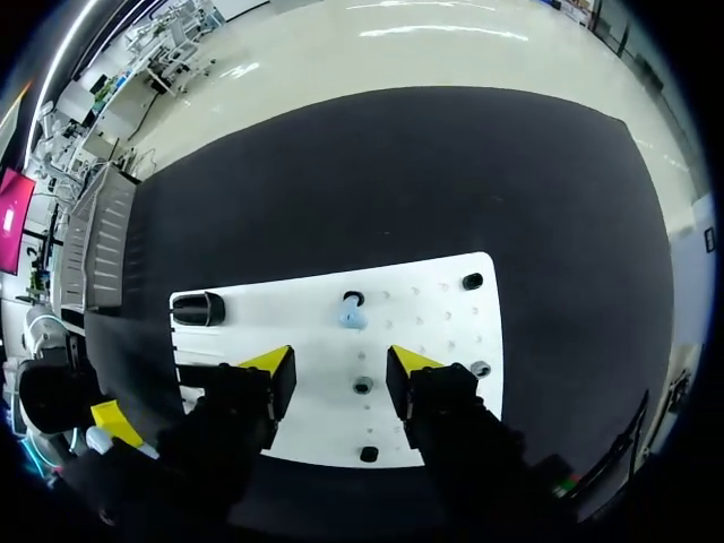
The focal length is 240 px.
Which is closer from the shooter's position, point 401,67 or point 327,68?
point 401,67

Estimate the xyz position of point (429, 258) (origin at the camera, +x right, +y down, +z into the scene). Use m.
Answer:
(0.057, -0.004, 0.163)

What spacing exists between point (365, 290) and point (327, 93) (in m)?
1.514

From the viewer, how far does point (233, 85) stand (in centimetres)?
150.4

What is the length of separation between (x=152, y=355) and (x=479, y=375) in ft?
1.132

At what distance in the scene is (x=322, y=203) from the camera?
18.8 centimetres

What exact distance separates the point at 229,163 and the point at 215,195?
40mm

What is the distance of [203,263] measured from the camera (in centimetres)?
20.7

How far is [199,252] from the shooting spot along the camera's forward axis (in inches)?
8.29

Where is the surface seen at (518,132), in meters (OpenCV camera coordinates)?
(0.164, -0.127, 0.162)

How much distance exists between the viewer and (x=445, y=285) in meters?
0.150

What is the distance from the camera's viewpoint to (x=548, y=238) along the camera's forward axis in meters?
0.143

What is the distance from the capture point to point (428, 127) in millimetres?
182

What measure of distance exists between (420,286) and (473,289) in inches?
1.42

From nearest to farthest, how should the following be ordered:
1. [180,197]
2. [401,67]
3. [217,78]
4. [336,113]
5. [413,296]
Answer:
1. [413,296]
2. [336,113]
3. [180,197]
4. [401,67]
5. [217,78]

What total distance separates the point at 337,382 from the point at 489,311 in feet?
0.380

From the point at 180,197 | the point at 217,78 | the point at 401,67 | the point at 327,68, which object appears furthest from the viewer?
the point at 217,78

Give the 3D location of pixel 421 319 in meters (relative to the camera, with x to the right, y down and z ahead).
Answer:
(0.048, 0.036, 0.150)

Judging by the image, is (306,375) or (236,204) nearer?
(306,375)

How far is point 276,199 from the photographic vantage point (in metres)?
0.200

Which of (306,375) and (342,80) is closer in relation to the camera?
(306,375)

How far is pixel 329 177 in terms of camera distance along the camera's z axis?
0.192 metres

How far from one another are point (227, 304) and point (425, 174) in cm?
19.5
